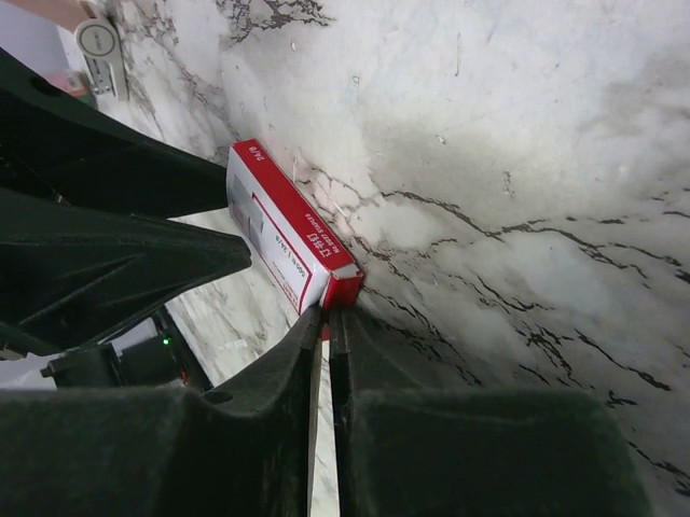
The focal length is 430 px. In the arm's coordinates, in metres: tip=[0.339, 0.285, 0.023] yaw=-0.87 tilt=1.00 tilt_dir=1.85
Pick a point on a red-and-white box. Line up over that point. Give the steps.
Red-and-white box: at (309, 263)
Going straight down, the gripper lands at: (342, 305)
Gap right in the picture ≈ -0.002 m
Gap up in the picture ≈ 0.021 m
Picture right, in the arm's axes = (cos(yaw), sin(yaw)) = (cos(-0.87), sin(-0.87)) = (0.645, -0.764)
Picture up, in the arm's axes = (-sin(yaw), cos(yaw)) = (0.764, 0.645)
Move = gap right × picture right + gap up × picture up = -0.002 × (0.645, -0.764) + 0.021 × (0.764, 0.645) = (0.015, 0.015) m
New position = tip + move = (0.339, 0.285) + (0.015, 0.015) = (0.354, 0.300) m
Distance to move = √(0.015² + 0.015²) = 0.021 m
Already lined up (within 0.02 m)? 0.021 ≥ 0.02, so no
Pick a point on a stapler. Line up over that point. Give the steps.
Stapler: at (97, 37)
Going straight down, the gripper lands at: (342, 305)
Gap right in the picture ≈ -0.244 m
Gap up in the picture ≈ 0.079 m
Picture right, in the arm's axes = (cos(yaw), sin(yaw)) = (cos(-0.87), sin(-0.87)) = (0.645, -0.764)
Picture up, in the arm's axes = (-sin(yaw), cos(yaw)) = (0.764, 0.645)
Move = gap right × picture right + gap up × picture up = -0.244 × (0.645, -0.764) + 0.079 × (0.764, 0.645) = (-0.097, 0.237) m
New position = tip + move = (0.339, 0.285) + (-0.097, 0.237) = (0.242, 0.522) m
Distance to move = √((-0.097)² + 0.237²) = 0.256 m
Already lined up (within 0.02 m)? 0.256 ≥ 0.02, so no
